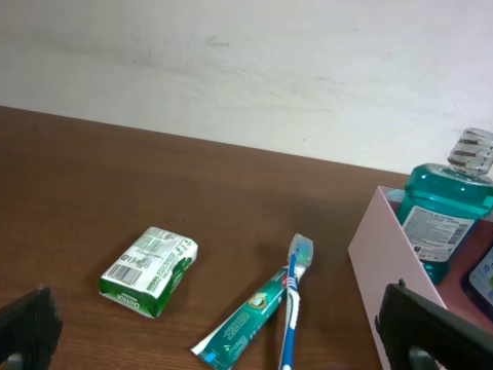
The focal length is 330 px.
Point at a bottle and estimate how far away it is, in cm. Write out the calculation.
Position in the image: (452, 196)
Edge pixels: (413, 170), (479, 218)
Size in pixels = sqrt((479 - 413)^2 + (218 - 170)^2) = 82 px
Actual size ≈ 7.5 cm
Depth = focal length * actual size / size in pixels = 330 * 7.5 / 82 = 30.2 cm
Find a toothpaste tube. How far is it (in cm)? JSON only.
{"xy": [219, 348], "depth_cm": 25.7}
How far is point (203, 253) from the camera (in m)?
0.362
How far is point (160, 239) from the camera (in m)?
0.324
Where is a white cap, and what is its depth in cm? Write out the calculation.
Position in the image: (478, 148)
Edge pixels: (465, 168), (487, 131)
Size in pixels = sqrt((487 - 465)^2 + (168 - 131)^2) = 43 px
Actual size ≈ 3.5 cm
Depth = focal length * actual size / size in pixels = 330 * 3.5 / 43 = 26.9 cm
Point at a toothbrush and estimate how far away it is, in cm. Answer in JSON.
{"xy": [299, 257], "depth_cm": 33.6}
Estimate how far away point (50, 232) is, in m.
0.350
